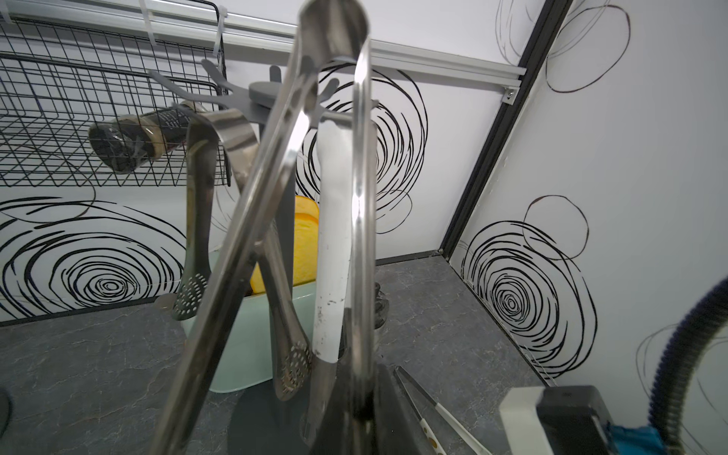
**Give me the depth of point (555, 248).**
about 48.9 centimetres

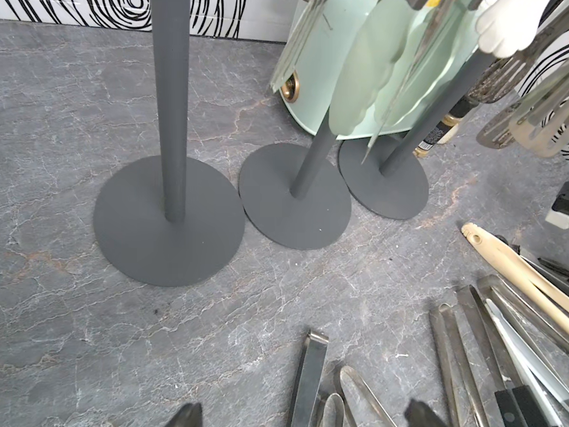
**Give me the depth of point (117, 402).**
about 24.7 centimetres

